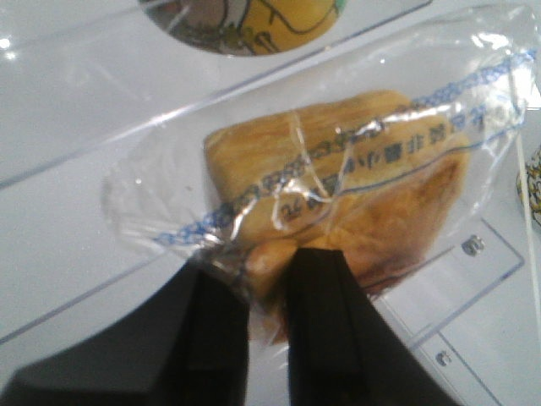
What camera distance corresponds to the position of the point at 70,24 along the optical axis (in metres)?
0.413

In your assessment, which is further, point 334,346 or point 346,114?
point 346,114

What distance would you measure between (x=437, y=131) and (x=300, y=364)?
115mm

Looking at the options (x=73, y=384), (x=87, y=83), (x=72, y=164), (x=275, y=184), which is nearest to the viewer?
(x=73, y=384)

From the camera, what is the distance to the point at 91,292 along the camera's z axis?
0.268 meters

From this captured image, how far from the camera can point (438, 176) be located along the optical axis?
15.9cm

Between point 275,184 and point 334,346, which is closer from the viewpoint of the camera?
point 334,346

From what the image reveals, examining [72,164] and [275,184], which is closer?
[275,184]

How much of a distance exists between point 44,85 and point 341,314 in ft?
1.220

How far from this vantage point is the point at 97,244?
286mm

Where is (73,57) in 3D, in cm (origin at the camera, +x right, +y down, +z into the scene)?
(-18.3, -11.7, 38.8)

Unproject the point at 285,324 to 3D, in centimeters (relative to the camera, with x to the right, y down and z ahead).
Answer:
(0.4, 3.9, 11.4)

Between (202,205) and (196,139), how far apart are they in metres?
0.203

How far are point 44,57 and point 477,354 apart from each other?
42.4cm

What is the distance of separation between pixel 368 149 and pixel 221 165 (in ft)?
0.167

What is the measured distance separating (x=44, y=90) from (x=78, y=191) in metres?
0.116

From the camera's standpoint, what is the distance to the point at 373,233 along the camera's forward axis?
0.142 meters

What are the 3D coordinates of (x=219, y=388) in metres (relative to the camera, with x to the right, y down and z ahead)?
(-0.009, 0.035, 0.071)

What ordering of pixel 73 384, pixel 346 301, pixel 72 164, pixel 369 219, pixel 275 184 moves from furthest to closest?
pixel 72 164
pixel 369 219
pixel 275 184
pixel 346 301
pixel 73 384

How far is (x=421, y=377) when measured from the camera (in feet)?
0.238

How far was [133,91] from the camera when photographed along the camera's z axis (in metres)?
0.368

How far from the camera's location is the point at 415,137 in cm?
15.0

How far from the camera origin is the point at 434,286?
28.6cm
